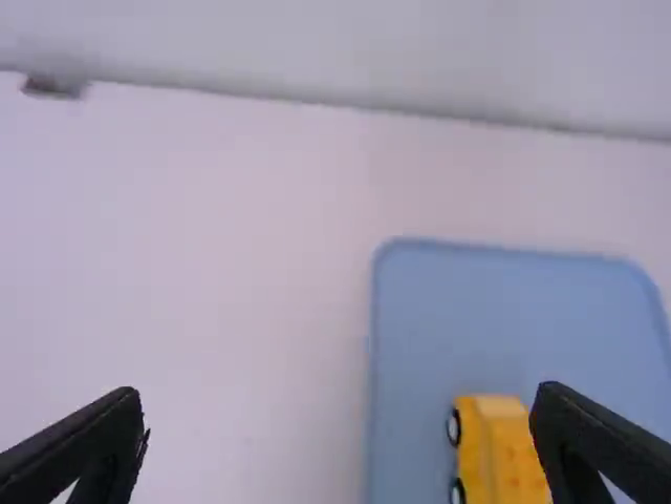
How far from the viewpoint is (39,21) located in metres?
0.415

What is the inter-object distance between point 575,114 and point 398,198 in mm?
241

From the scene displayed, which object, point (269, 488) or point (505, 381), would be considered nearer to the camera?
point (269, 488)

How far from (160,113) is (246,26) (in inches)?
5.05

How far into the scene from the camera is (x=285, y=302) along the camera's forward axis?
1.184 ft

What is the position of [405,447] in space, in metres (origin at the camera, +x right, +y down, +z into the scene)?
(0.053, 0.147, 0.316)

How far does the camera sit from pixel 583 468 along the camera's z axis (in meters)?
0.081

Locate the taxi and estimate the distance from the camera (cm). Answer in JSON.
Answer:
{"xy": [505, 450], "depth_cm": 26.8}

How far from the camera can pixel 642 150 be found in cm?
46.7

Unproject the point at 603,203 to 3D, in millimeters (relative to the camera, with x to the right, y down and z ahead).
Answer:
(282, -57, 431)

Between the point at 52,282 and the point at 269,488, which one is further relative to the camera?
the point at 52,282

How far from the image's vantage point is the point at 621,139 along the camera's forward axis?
1.548ft

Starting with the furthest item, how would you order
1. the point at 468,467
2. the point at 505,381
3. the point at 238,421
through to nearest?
the point at 505,381
the point at 238,421
the point at 468,467

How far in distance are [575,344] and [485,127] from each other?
0.249 metres

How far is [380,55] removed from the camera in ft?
1.375

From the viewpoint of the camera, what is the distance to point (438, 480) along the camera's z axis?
12.11 inches

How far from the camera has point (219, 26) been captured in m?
0.405

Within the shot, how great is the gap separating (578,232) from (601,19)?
0.195 m
